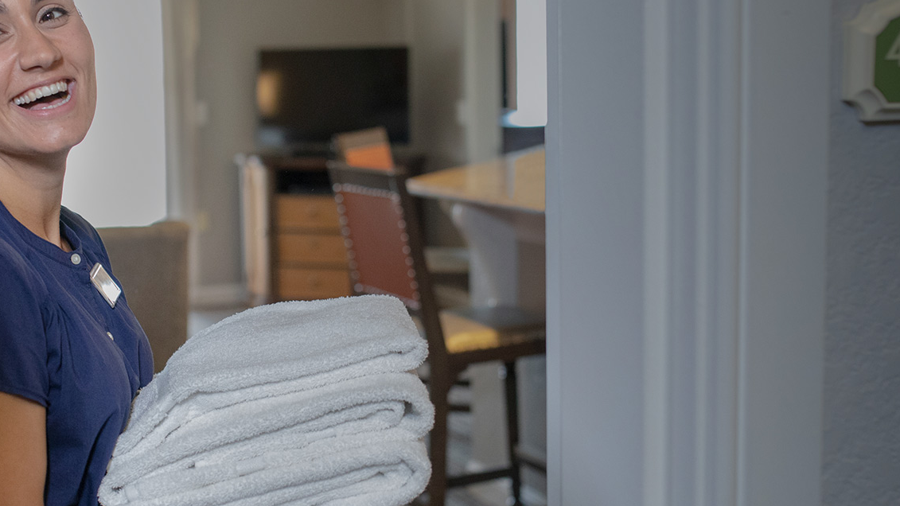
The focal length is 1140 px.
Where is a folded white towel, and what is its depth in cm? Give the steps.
Location: (273, 427)
Opposite edges: (105, 475), (425, 392)
Size in the image = √((425 − 105)² + (475 − 392)²) = 331 px
Actual size ≈ 35.0 cm
Depth = focal length × actual size / size in the image = 1140 × 35.0 / 331 = 120.5 cm
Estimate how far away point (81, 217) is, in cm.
129.7
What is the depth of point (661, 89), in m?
1.491
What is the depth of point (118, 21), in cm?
129.9
